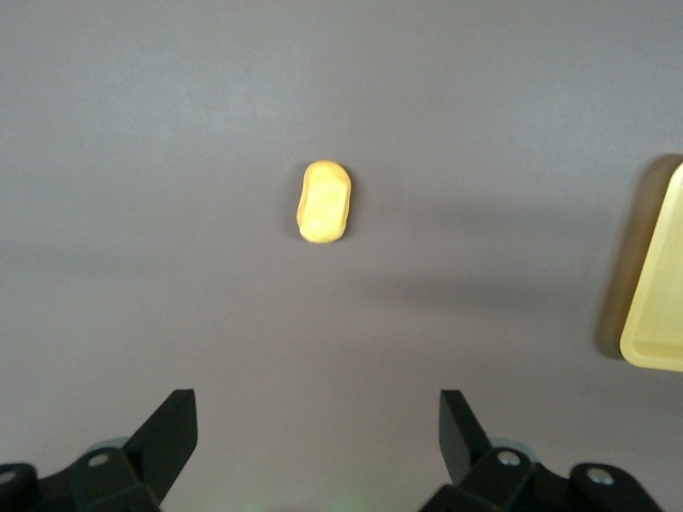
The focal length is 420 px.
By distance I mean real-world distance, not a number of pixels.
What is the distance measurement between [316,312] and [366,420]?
0.556ft

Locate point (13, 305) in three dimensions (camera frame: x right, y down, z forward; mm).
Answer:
(-438, 60, 542)

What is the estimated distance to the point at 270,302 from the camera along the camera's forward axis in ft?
1.73

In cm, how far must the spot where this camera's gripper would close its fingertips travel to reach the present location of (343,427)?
43.4

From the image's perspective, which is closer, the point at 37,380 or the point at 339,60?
the point at 339,60

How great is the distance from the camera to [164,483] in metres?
0.12

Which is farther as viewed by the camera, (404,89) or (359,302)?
(359,302)

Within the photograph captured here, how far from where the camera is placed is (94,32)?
1.507 ft

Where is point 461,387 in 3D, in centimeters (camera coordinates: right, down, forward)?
(15.5, 16.8, 54.6)

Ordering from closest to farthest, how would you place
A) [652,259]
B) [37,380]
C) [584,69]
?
1. [584,69]
2. [652,259]
3. [37,380]

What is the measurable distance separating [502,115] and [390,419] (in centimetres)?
40.9

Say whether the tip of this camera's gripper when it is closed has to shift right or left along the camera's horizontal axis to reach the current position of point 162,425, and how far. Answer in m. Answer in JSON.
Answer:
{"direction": "left", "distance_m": 0.045}

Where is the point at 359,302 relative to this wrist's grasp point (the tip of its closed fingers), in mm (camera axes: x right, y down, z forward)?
(28, -9, 359)

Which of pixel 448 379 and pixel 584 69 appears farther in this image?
pixel 448 379

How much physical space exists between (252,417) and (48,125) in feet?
1.46

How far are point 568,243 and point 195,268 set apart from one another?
1.511ft

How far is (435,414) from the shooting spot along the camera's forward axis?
0.56 m

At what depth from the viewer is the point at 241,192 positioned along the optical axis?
497 mm

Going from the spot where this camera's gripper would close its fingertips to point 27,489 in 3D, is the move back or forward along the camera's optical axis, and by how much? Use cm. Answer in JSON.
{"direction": "back", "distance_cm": 6.8}

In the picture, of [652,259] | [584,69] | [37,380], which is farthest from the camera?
[37,380]

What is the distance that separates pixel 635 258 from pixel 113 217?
64.3cm

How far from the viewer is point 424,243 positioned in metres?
0.50

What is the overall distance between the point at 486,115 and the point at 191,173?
0.35m

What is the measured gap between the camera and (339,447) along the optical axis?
1.880 feet

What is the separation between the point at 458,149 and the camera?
0.48m

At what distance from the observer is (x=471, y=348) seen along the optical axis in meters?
0.53

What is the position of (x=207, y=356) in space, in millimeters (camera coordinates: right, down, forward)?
(-182, 128, 549)
